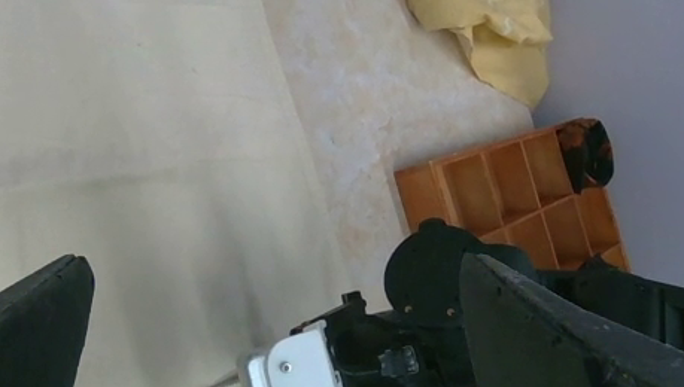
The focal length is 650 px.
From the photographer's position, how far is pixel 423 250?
34.4 cm

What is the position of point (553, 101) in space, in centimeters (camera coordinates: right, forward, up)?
(29.6, 94.5, 13.0)

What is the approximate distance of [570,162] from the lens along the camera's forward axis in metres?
0.821

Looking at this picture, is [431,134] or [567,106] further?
[567,106]

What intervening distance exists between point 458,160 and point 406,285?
14.06 inches

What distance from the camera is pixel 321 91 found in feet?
2.029

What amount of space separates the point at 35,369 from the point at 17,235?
12.92 inches

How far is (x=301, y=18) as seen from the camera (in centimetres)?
62.0

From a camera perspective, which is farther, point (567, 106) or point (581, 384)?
point (567, 106)

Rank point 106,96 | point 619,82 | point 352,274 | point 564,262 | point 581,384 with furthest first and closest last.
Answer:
point 619,82
point 564,262
point 352,274
point 106,96
point 581,384

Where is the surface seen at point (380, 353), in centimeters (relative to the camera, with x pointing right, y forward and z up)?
(2.2, 39.8, -9.7)

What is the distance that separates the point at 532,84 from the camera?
2.943ft

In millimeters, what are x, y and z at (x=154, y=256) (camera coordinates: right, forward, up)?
(-138, 461, -46)

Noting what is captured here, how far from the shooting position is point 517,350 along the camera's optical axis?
11.6 cm

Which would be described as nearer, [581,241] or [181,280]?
[181,280]

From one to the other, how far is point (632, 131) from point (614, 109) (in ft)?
0.121

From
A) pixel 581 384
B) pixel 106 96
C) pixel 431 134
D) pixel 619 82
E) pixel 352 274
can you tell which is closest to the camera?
pixel 581 384

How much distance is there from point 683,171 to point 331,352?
65.5cm

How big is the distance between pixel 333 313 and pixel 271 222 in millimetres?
153

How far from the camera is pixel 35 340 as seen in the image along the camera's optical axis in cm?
10.7

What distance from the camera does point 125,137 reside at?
1.518 feet

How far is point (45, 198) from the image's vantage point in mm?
413

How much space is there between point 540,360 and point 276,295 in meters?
0.438
